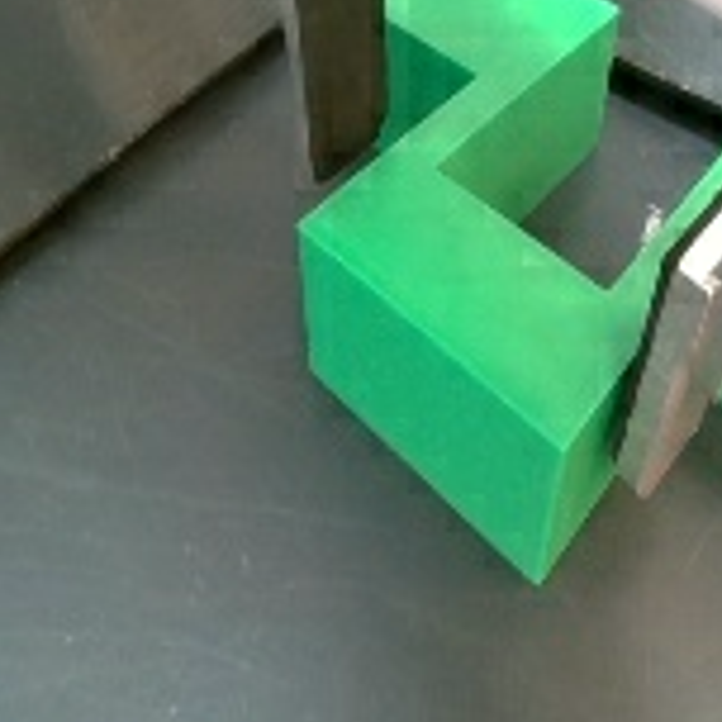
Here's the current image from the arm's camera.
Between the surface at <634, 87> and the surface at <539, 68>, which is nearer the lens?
I'd say the surface at <539, 68>.
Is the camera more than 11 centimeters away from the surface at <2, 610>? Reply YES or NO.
YES
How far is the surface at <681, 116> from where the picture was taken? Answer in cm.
Its depth is about 21.1 centimeters.
